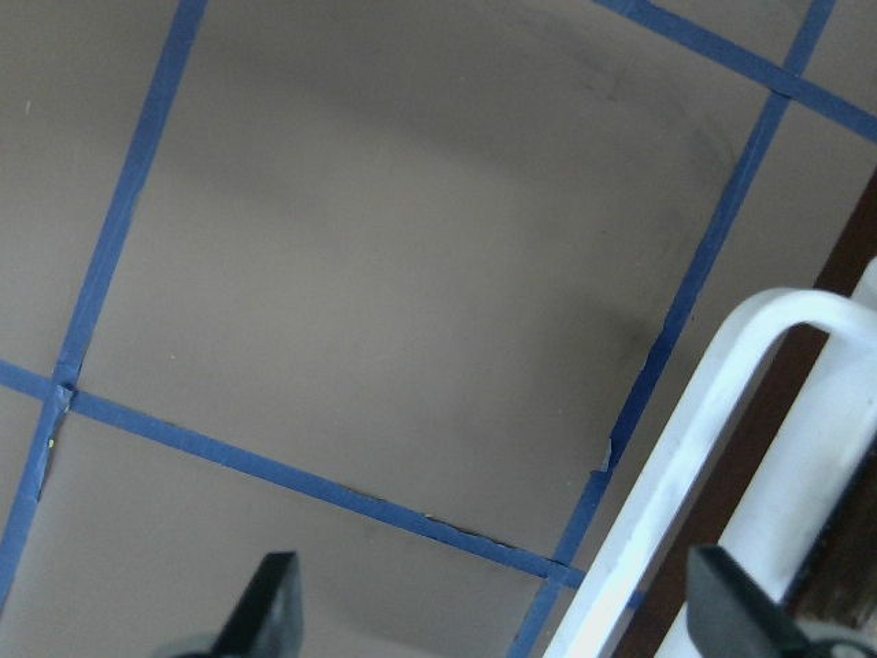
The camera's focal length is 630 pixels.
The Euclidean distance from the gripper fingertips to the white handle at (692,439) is 5.9 cm.
